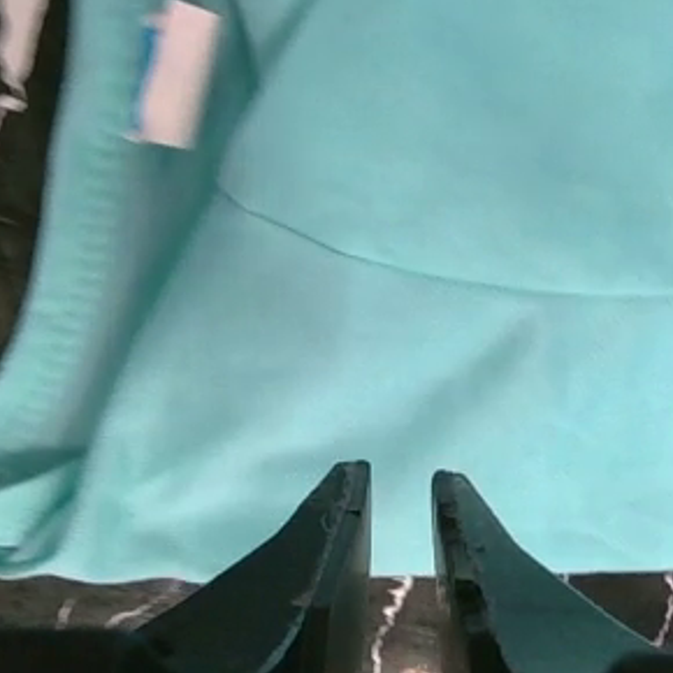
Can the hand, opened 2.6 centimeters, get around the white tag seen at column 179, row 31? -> Yes
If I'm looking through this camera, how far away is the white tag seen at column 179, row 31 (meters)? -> Around 0.160 meters.
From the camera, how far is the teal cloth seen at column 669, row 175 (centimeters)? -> 20.2 centimeters.
